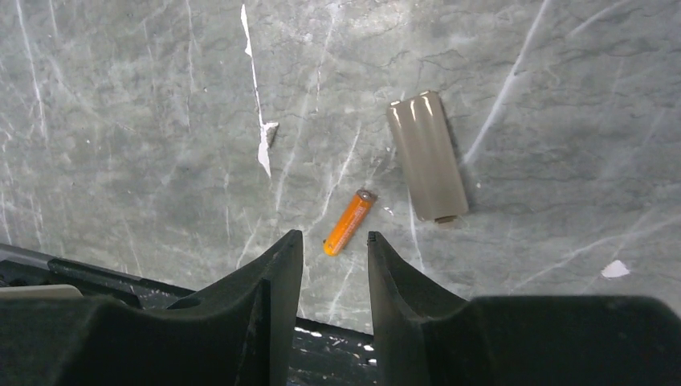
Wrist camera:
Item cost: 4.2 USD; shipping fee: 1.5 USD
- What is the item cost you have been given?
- 4.2 USD
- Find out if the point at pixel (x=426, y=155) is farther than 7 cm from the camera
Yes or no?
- yes
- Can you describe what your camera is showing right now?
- I'm looking down at a scuffed grey surface with a small orange cylinder and a grey-brown rectangular block on it, with the dark fingers of a gripper at the bottom of the view.
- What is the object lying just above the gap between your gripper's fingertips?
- A small orange cylinder
